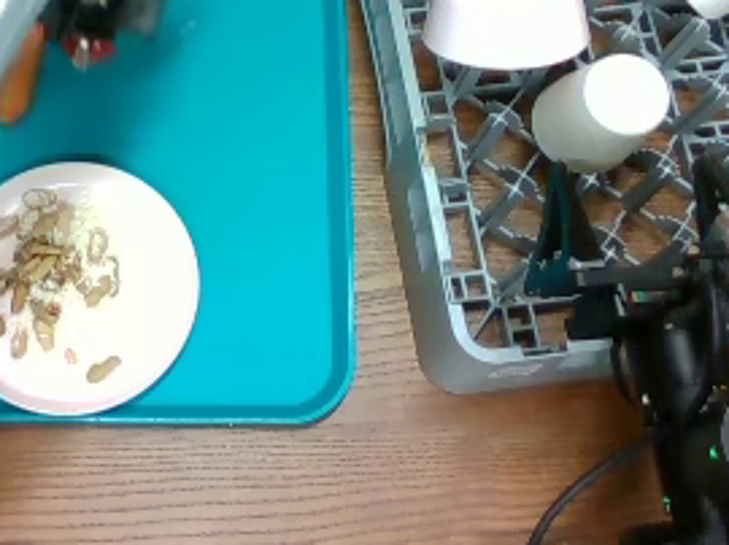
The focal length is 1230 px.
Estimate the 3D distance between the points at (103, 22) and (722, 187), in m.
0.386
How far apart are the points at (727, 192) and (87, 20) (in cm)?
39.8
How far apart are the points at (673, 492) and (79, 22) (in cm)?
43.1
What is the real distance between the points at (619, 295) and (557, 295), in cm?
4.4
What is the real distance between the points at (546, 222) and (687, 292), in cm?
9.1
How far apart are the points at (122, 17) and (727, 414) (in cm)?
39.9
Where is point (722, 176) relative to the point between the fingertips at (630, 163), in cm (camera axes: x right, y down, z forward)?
5.1, 0.8, -1.3
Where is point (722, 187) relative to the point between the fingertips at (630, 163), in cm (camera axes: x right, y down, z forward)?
5.1, 1.4, -1.3
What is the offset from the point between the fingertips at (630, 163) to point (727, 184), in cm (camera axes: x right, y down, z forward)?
5.2, 1.2, -1.7
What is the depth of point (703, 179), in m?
0.758
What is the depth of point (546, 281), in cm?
71.2
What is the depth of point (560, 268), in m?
0.694
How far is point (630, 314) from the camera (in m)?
0.687
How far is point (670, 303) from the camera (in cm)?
68.2
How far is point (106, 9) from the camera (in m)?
0.758
